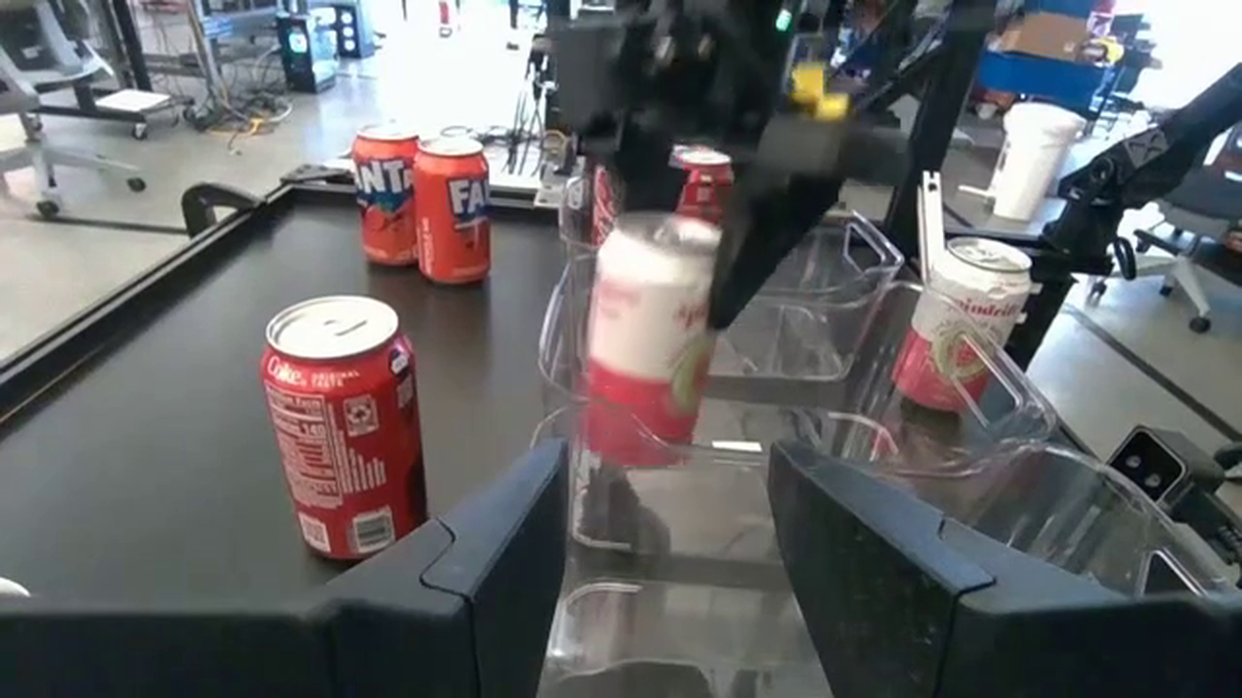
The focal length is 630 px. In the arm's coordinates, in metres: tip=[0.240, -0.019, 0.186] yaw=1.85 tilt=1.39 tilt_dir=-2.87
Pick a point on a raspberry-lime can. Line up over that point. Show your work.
Raspberry-lime can: pixel (647, 334)
Where the gripper would land: below the picture
Offset right in the picture ~ 0.002 m
Offset up in the picture ~ 0.157 m
Picture right, in the arm's axes = (cos(yaw), sin(yaw)) = (cos(1.85), sin(1.85)) = (-0.276, 0.961)
Picture up, in the arm's axes = (-sin(yaw), cos(yaw)) = (-0.961, -0.276)
Move = offset right * picture right + offset up * picture up = 0.002 * (-0.276, 0.961) + 0.157 * (-0.961, -0.276) = (-0.151, -0.041) m
New position = tip + move = (0.240, -0.019) + (-0.151, -0.041) = (0.089, -0.060) m
Length of the move = sqrt((-0.151)**2 + (-0.041)**2) = 0.156 m
Lined up before the move (within 0.02 m)? 0.156 >= 0.02, so no
